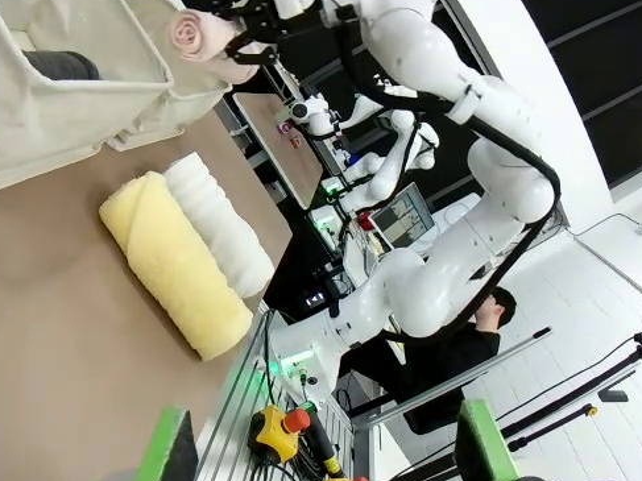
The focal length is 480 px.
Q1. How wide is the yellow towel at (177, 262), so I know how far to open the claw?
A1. 8.4 cm

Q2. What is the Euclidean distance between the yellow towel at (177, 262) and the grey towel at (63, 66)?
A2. 24.4 cm

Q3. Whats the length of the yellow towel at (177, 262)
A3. 21.3 cm

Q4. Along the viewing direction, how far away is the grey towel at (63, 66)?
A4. 40.7 cm

